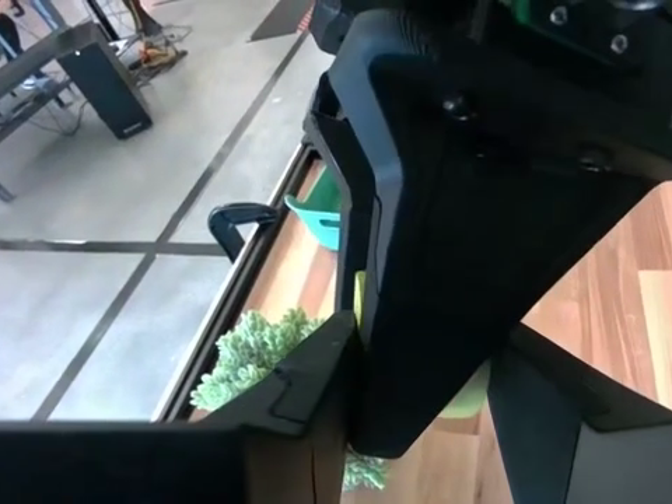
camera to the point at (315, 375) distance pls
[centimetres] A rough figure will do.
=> around 7 cm
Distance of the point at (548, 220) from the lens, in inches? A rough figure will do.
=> around 3 in
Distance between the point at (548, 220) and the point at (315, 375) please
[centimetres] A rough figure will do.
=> around 5 cm
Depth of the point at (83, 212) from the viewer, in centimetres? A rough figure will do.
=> around 273 cm
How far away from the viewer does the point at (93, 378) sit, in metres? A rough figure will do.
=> around 1.78 m
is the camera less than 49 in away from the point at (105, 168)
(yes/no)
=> no
